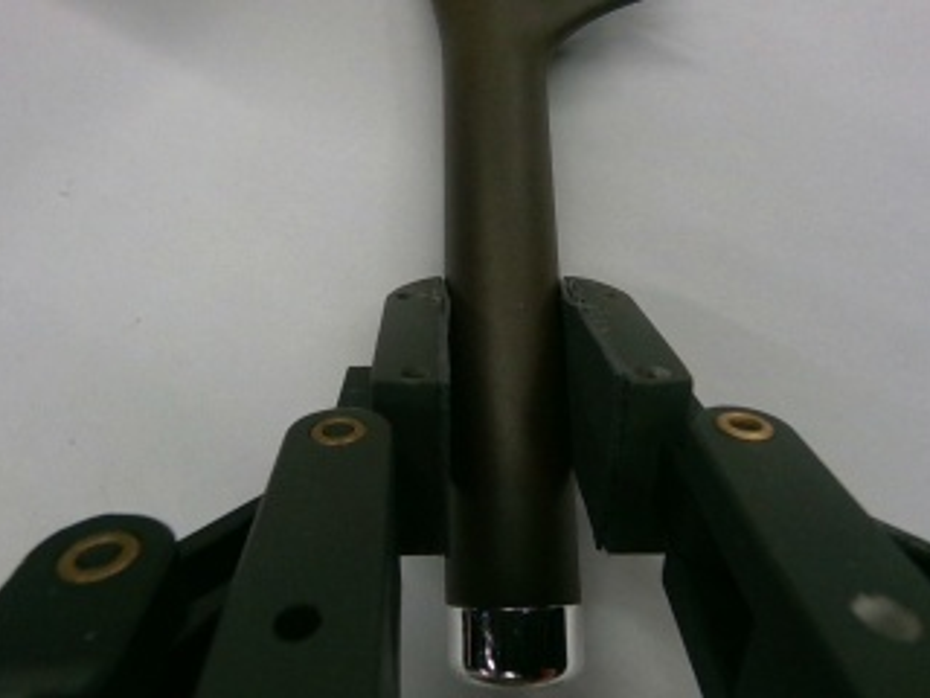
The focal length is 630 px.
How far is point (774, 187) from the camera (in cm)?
11.5
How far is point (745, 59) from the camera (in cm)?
12.3
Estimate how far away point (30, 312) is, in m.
0.12
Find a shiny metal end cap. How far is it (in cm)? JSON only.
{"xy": [515, 650], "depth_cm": 7.6}
